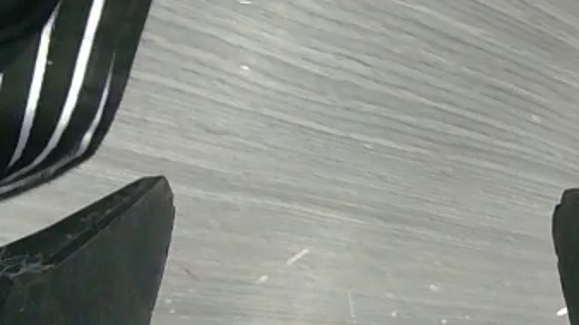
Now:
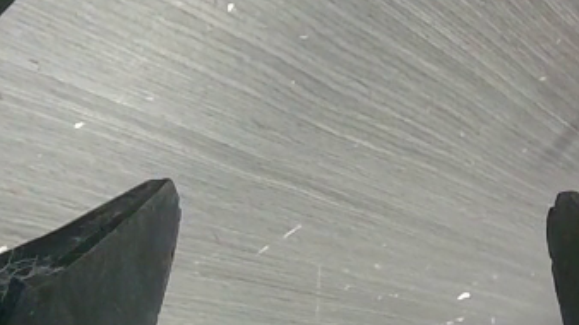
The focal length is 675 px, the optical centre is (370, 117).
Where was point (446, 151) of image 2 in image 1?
[513, 143]
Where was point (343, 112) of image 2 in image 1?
[338, 103]
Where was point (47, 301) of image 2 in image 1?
on the gripper
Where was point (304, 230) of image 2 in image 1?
[314, 254]
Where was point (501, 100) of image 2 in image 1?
out of view
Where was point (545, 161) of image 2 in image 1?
out of view
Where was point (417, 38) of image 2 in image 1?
out of view
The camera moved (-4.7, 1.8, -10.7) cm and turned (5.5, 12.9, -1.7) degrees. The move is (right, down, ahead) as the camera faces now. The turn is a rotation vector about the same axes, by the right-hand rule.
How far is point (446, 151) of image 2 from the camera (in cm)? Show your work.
In image 1: (513, 143)
Lens distortion: small
Without the rotation = (513, 143) rotated by (-5.5, -12.9, 1.7) degrees = (358, 209)
Disparity in x = 358 − 446 = -88 px
Pixels from centre = 358 − 370 = -12 px
Depth = (focal length × move right − pixels from centre × move ahead) / disparity = (675 × (-4.7) − (-12) × (-10.7)) / (-88) = (-3172.5 − 128.4) / (-88) = -3300.9 / (-88) = 37.5 cm
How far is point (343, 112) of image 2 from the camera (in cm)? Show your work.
In image 1: (338, 103)
Lens distortion: small
Without the rotation = (338, 103) rotated by (-5.5, -12.9, 1.7) degrees = (180, 166)
Disparity in x = 180 − 343 = -163 px
Pixels from centre = 180 − 370 = -190 px
Depth = (focal length × move right − pixels from centre × move ahead) / disparity = (675 × (-4.7) − (-190) × (-10.7)) / (-163) = (-3172.5 − 2033) / (-163) = -5205.5 / (-163) = 31.9 cm
